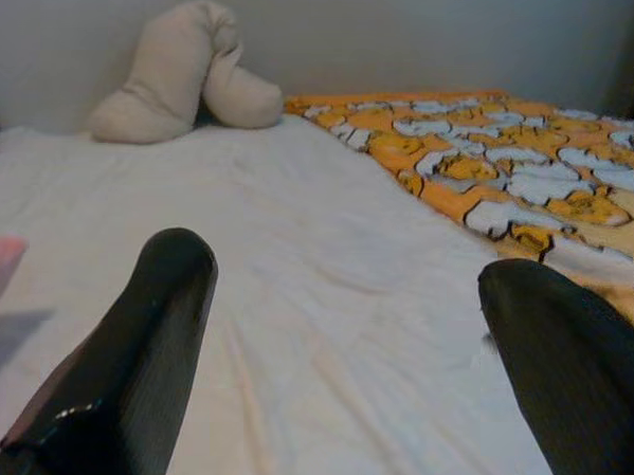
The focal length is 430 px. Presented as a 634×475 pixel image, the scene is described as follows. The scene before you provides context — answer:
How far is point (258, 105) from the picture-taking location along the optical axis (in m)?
1.040

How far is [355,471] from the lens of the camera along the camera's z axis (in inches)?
11.71

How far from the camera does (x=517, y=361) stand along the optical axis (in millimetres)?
89

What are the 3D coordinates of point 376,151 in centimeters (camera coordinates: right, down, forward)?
(12.0, -17.4, 87.9)

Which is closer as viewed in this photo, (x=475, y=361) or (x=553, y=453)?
(x=553, y=453)

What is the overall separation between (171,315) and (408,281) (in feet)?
1.451

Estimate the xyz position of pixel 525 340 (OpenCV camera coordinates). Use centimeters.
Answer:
(4.1, 2.0, 8.5)

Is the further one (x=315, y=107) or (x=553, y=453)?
(x=315, y=107)

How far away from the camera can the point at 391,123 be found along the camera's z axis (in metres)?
1.059

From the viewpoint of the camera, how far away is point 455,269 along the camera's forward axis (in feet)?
1.697

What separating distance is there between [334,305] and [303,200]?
279 mm

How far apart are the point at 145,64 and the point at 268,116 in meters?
0.303

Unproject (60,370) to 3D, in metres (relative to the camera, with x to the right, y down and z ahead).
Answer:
(-0.037, 0.019, 0.062)

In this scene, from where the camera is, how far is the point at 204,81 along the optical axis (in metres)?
1.033

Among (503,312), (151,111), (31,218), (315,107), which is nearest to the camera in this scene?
(503,312)

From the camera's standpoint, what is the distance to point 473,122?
1.095 m

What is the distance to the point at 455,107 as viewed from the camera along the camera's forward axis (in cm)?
123.7

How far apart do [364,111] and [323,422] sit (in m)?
0.962

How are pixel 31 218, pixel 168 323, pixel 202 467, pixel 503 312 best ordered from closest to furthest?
pixel 168 323
pixel 503 312
pixel 202 467
pixel 31 218

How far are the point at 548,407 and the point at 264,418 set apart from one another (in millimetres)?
289

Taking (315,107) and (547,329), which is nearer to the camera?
(547,329)

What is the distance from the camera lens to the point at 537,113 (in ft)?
3.840

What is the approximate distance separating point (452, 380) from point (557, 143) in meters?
0.771
